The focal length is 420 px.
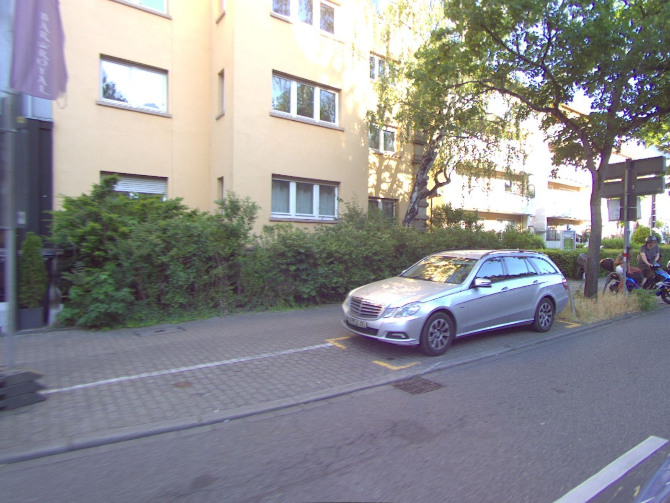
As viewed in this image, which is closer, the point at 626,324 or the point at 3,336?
the point at 3,336

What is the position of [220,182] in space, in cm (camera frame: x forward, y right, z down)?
(1280, -348, -202)

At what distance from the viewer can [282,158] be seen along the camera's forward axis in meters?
12.5

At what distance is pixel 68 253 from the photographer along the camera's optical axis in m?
8.70

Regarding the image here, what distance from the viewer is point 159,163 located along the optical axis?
12.5 meters

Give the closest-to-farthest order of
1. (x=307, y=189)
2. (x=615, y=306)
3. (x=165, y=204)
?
(x=615, y=306) < (x=165, y=204) < (x=307, y=189)

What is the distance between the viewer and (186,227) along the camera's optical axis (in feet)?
28.0

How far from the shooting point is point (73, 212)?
28.2 ft

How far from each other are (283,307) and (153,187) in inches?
234

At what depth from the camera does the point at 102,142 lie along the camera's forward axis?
11600 millimetres

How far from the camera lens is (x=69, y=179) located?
11.2 m

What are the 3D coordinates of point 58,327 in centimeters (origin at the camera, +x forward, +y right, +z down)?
(744, -482, 127)

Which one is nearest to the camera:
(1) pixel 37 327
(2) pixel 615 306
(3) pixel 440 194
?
(1) pixel 37 327

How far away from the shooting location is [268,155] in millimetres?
12267

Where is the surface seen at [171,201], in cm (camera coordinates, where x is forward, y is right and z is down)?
(1089, -423, -123)

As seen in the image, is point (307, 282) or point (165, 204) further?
point (165, 204)

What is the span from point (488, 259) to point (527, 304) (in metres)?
1.17

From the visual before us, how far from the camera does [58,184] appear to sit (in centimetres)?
1108

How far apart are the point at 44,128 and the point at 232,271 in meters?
6.23

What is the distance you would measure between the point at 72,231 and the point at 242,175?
4726 mm

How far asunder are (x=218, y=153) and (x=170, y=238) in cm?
472

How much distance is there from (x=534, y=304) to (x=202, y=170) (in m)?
10.2

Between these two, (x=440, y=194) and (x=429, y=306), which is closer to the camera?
(x=429, y=306)
